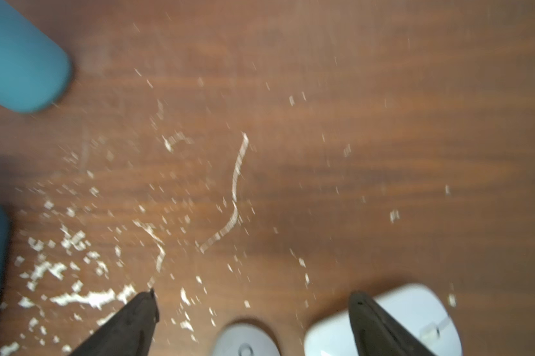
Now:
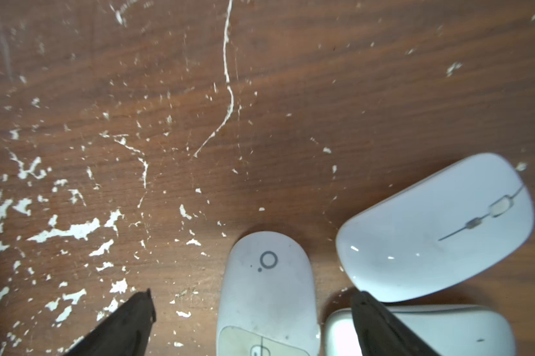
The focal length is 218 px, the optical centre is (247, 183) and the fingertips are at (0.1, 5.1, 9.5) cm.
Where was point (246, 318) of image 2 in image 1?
out of view
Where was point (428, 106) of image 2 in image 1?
[377, 240]
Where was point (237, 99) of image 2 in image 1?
[239, 213]
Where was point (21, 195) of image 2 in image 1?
[58, 260]
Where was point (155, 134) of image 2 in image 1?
[175, 229]
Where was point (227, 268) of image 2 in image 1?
out of view
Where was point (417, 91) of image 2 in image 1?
[369, 228]
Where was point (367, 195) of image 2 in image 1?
[330, 304]
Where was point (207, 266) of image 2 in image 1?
[194, 351]
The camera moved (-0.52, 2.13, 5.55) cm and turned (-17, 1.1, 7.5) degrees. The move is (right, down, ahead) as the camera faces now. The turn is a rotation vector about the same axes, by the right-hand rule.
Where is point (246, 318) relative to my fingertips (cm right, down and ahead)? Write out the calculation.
In image 1: out of view, so can't triangulate
Depth by eye ≈ 12.1 cm
Right of the camera ≈ -0.1 cm
Down from the camera ≈ 7.0 cm
From the fingertips = (right, down, depth) - fingertips = (-0.1, 7.0, 12.1) - (0.1, 5.1, 9.5) = (-0.2, 1.9, 2.6) cm
Between the fingers? no
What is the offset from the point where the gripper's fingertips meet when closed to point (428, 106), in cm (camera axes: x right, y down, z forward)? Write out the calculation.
In image 1: (377, 240)
Lens distortion: small
With the camera's turn undone = (377, 240) rotated by (17, -1.1, -7.5) degrees = (371, 157)
Parallax in x = 371 - 428 = -57 px
Pixels from centre = 371 - 247 = 124 px
Depth = (focal length × move right - pixels from centre × move ahead) / parallax = (218 × (-0.52) - 124 × 5.55) / (-57) = (-113.36 - 688.2) / (-57) = -801.56 / (-57) = 14.1 cm
Right of the camera ≈ 11.7 cm
Down from the camera ≈ -4.7 cm
From the fingertips = (right, down, depth) - fingertips = (11.7, -4.7, 14.1) - (0.1, 5.1, 9.5) = (11.6, -9.8, 4.6) cm
Between the fingers? no
